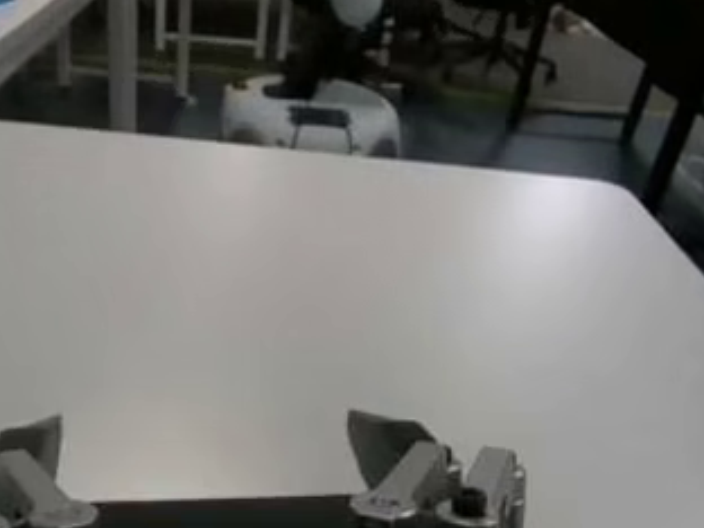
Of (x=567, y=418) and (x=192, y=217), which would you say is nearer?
(x=567, y=418)

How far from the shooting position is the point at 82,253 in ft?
1.434

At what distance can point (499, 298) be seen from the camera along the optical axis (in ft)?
1.491

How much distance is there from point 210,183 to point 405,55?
368.4 cm

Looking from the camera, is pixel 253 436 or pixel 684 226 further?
pixel 684 226

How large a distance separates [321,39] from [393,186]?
6.615 ft

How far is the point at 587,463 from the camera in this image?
33.6cm

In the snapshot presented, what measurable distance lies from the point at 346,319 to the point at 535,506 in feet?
0.480

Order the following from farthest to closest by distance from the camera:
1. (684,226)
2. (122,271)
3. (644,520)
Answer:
(684,226) > (122,271) > (644,520)

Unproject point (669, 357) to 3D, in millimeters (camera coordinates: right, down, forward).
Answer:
(163, 50, 419)

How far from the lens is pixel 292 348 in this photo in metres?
0.380

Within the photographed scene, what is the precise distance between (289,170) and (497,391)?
10.79 inches

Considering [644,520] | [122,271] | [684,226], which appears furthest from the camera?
[684,226]

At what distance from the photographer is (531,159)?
3066mm

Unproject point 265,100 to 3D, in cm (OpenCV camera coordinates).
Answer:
(-28.3, -51.5, 238.9)

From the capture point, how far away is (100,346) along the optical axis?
0.360 meters

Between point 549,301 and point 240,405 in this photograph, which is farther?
point 549,301

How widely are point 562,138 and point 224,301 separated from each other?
10.076ft

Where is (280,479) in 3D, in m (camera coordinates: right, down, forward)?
(-0.029, 0.088, 0.298)

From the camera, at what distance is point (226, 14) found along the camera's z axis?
13.005ft

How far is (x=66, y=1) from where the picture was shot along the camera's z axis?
107.0 centimetres

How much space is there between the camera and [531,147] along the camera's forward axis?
3171 millimetres
